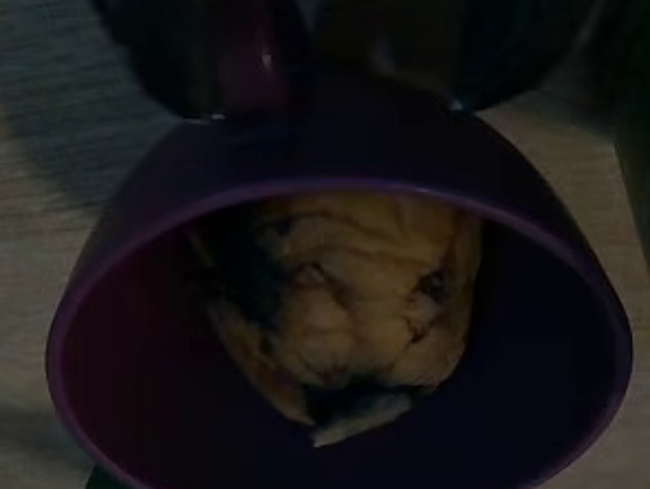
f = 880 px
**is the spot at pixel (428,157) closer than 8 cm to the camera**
no

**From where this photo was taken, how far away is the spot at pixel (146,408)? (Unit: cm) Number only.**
17.5

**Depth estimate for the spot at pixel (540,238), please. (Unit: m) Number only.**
0.116

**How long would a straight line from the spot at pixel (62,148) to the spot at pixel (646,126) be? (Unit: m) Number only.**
0.119

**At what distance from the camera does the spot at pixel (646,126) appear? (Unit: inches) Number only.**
6.0

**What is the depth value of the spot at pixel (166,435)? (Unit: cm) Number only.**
17.6

